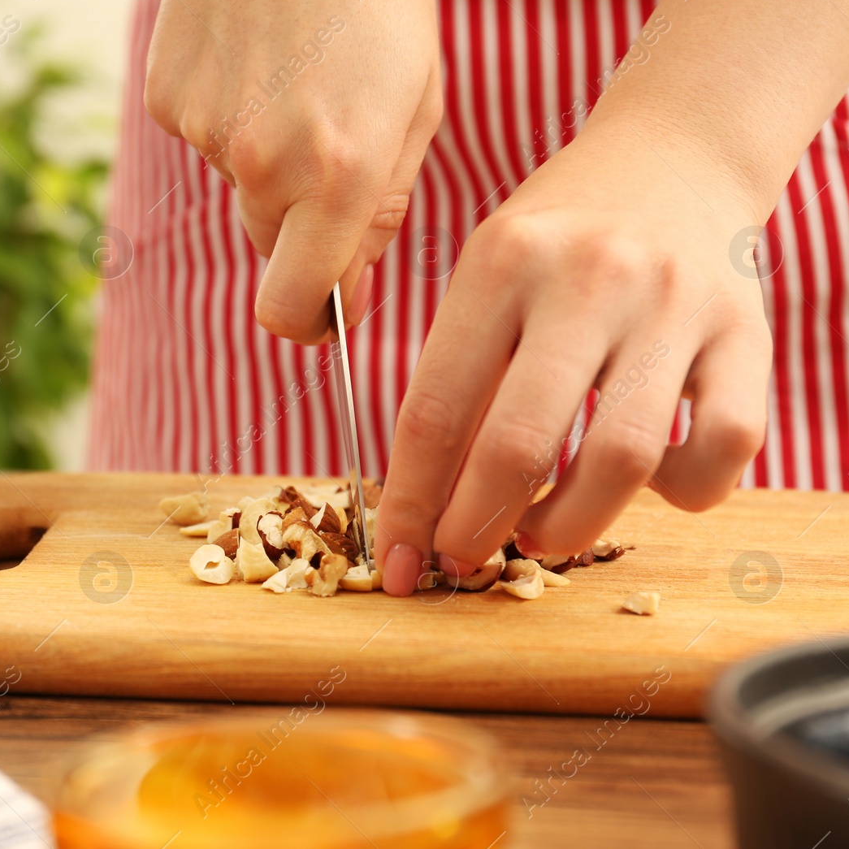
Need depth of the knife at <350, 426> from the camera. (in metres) Its depth is about 0.573 metres.
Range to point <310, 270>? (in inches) Looks like 22.3 inches.
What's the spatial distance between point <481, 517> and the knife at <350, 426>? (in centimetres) 7.0 centimetres
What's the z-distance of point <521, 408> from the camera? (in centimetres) Looks like 50.2 centimetres.
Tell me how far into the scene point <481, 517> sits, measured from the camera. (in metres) Roughly 0.519 metres.
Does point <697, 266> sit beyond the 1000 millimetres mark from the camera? No
